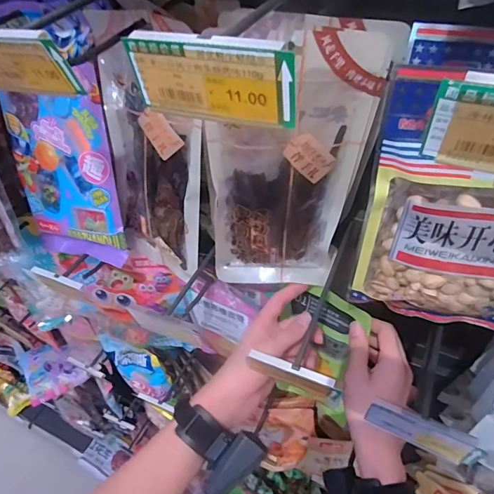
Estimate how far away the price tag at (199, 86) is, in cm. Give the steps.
Edge pixels: (132, 68), (296, 87)
True size ≈ 8.2 cm
Size in the image = √((296 - 132)² + (87 - 68)²) = 165 px
Focal length ≈ 420 px
Distance = focal length · true size / size in the image = 420 · 8.2 / 165 = 20.9 cm
